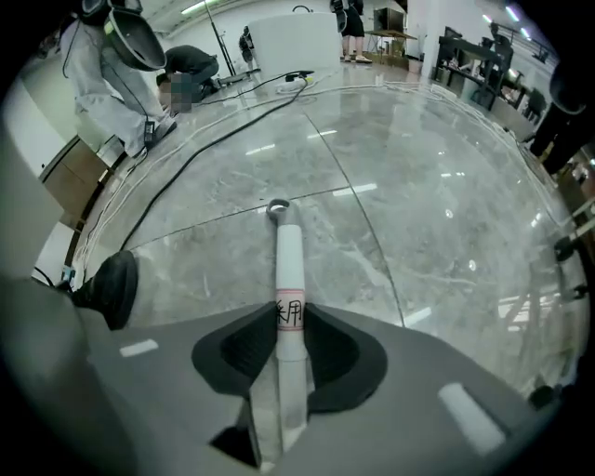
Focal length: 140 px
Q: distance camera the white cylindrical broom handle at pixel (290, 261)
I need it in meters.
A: Estimated at 0.117 m.
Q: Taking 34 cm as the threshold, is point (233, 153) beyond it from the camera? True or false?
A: False
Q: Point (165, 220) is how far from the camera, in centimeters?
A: Roughly 19.2 cm.
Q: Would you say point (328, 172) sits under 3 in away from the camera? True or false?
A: False
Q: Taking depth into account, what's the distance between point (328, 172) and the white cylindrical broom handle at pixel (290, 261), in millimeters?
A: Looks like 125 mm.
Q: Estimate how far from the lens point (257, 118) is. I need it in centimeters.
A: 28.7 cm.
